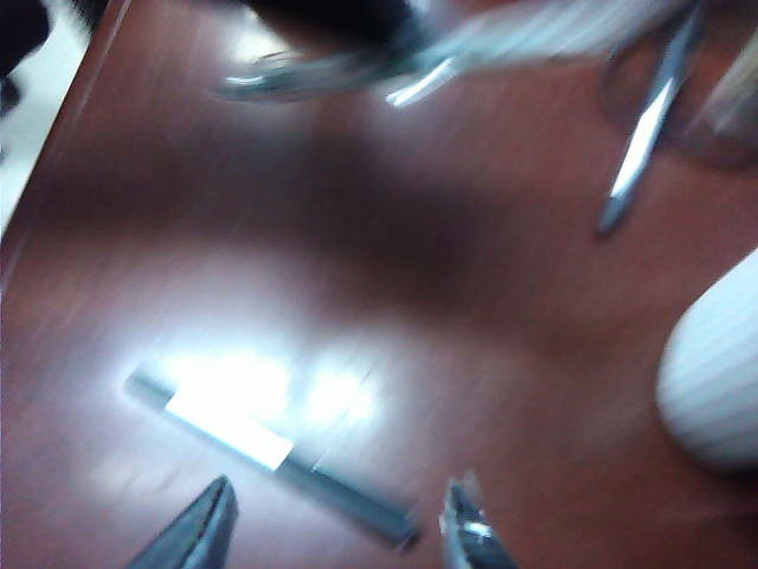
the grey marker seen at (274, 453) lateral displacement:
left 3.9 cm
